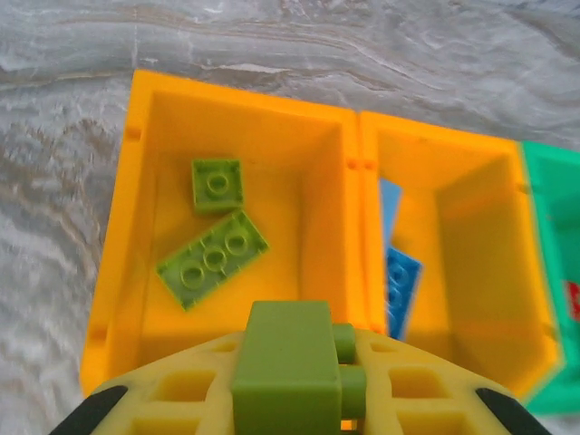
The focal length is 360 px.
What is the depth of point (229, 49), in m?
0.282
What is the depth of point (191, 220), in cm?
23.3
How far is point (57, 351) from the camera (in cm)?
19.8
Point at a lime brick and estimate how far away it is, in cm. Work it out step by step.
Location: (284, 362)
Edges: (235, 367), (362, 367)
Size in the image = 362 - 235 = 127 px
Real size: about 2.4 cm
Depth = focal length * real size / size in the image = 360 * 2.4 / 127 = 6.8 cm
